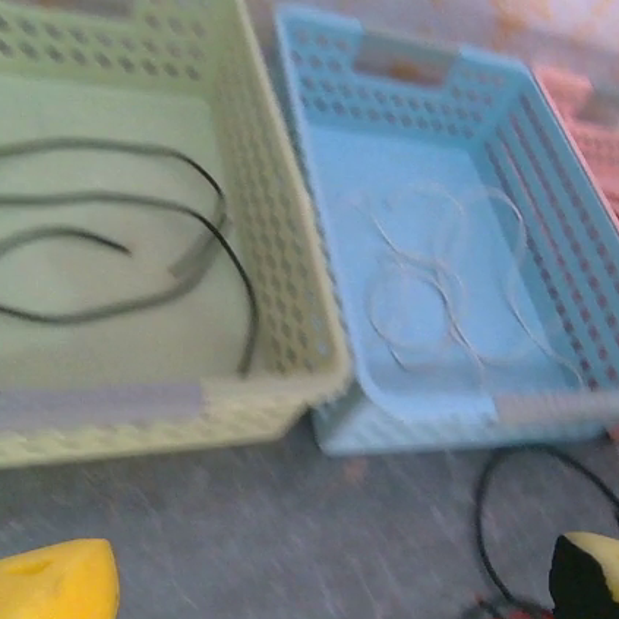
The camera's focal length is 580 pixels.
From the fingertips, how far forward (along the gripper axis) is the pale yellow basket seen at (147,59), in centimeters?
36.1cm.
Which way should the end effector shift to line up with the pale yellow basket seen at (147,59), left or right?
Left.
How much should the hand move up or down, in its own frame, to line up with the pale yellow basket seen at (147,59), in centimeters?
Up: 8.2cm.
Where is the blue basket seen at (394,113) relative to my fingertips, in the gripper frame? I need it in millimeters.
Right: 48mm, then up: 45mm, then forward: 421mm.
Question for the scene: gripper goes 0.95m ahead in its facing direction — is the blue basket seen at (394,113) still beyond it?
No.
